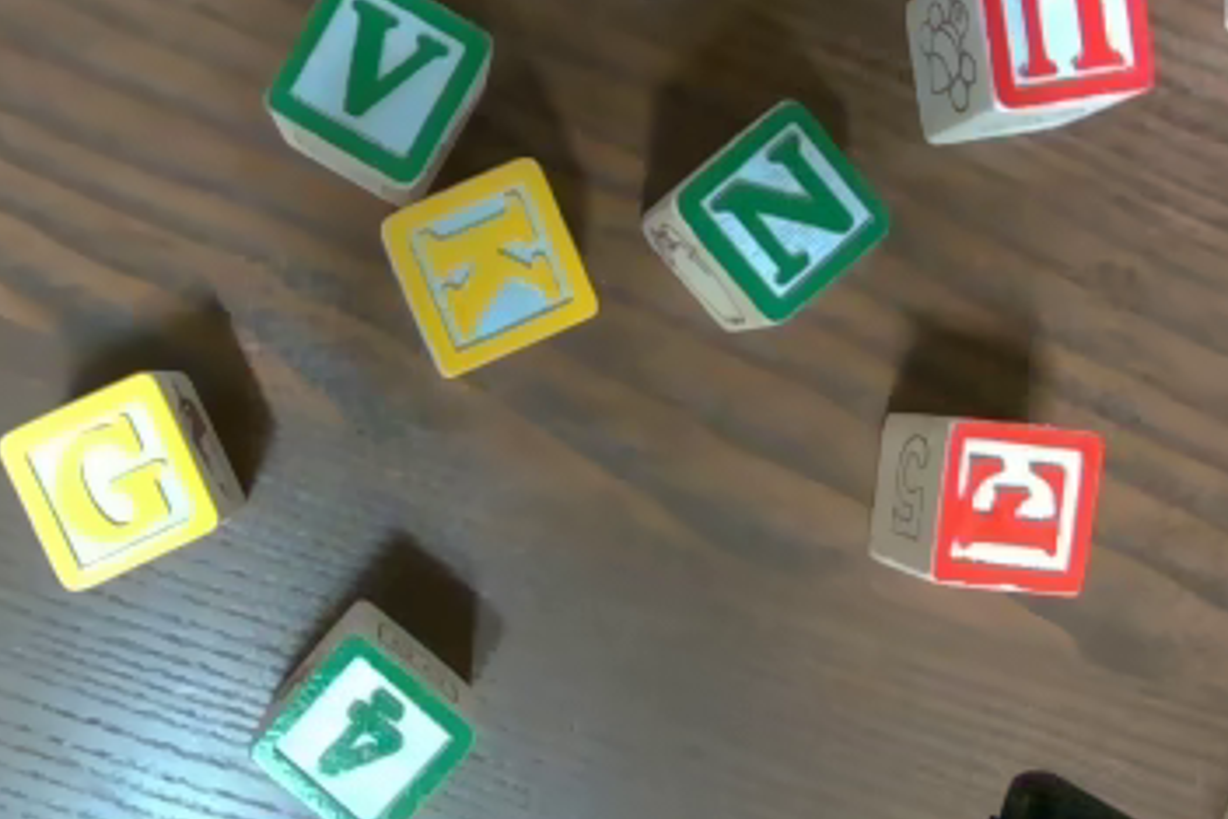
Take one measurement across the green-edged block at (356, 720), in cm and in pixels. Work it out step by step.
Real size ≈ 3.2 cm
Edges: (298, 669), (435, 788)
Size in the image = √((435 − 298)² + (788 − 669)²) = 181 px
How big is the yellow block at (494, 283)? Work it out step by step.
Real size ≈ 3.0 cm
Edges: (454, 189), (522, 347)
Size in the image = √((522 − 454)² + (347 − 189)²) = 172 px
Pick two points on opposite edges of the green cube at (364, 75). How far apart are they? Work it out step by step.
Real size ≈ 3.1 cm
Edges: (300, 38), (458, 128)
Size in the image = √((458 − 300)² + (128 − 38)²) = 182 px
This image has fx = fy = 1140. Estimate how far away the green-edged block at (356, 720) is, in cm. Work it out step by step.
Distance from the camera = focal length × real size / size in the image = 1140 × 3.2 / 181 = 20.2 cm
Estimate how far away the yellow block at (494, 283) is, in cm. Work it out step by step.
Distance from the camera = focal length × real size / size in the image = 1140 × 3.0 / 172 = 19.9 cm
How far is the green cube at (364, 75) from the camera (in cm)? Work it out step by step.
Distance from the camera = focal length × real size / size in the image = 1140 × 3.1 / 182 = 19.4 cm
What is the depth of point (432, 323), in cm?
19.8
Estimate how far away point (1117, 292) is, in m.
0.235
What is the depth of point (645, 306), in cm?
23.0
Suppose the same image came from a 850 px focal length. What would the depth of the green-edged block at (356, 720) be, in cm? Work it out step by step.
Distance from the camera = focal length × real size / size in the image = 850 × 3.2 / 181 = 15.0 cm
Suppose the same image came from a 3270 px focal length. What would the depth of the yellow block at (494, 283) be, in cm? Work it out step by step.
Distance from the camera = focal length × real size / size in the image = 3270 × 3.0 / 172 = 57.0 cm
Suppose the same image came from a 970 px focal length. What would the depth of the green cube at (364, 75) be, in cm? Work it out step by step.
Distance from the camera = focal length × real size / size in the image = 970 × 3.1 / 182 = 16.5 cm
